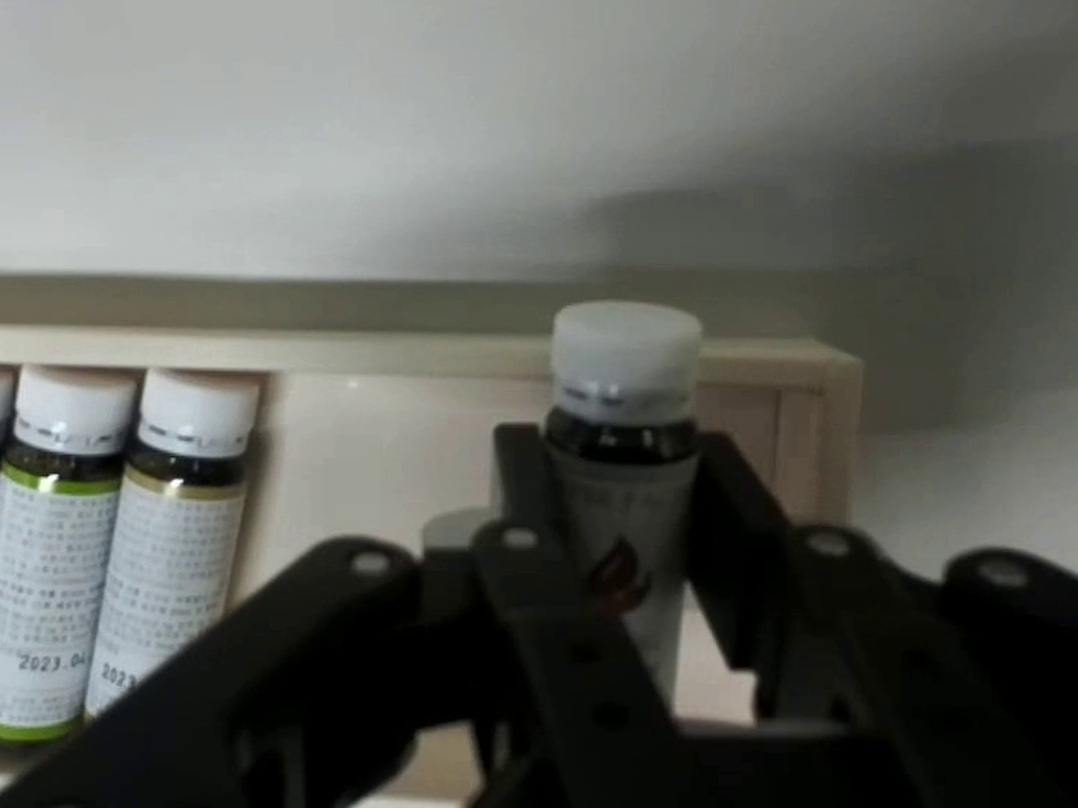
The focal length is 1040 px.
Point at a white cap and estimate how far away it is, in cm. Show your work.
Position in the image: (626, 356)
Endpoints: (549, 357), (697, 371)
Apparent size = sqrt((697 - 549)**2 + (371 - 357)**2) = 149 px
Actual size ~ 2.2 cm
Depth = focal length * actual size / apparent size = 1040 * 2.2 / 149 = 15.4 cm
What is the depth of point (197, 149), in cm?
20.9
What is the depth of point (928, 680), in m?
0.10
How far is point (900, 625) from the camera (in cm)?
10.4
